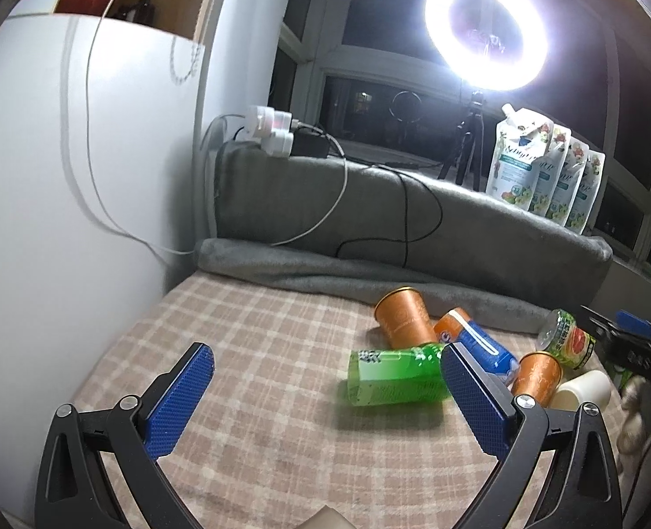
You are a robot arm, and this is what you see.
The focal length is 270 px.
<question>Which has the larger distance to the camera, the point at (354, 72) or the point at (457, 253)?</question>
<answer>point at (354, 72)</answer>
<question>Estimate the camera's range to the point at (249, 250). Answer in centimeters. Just the number.</question>
<answer>42.1</answer>
<question>What is the distance between the camera and the point at (410, 44) in centimeters? Just the number.</question>
<answer>80.9</answer>
<question>Is the point at (444, 46) more than 20 centimetres from where the picture was taken?</question>
<answer>Yes.</answer>
<question>Pick the nearer of the point at (283, 72) and the point at (491, 239).</question>
<answer>point at (491, 239)</answer>
<question>Length of the straight line joining the point at (410, 44) and the point at (354, 72) in centimeters? Just the number.</question>
<answer>28.0</answer>
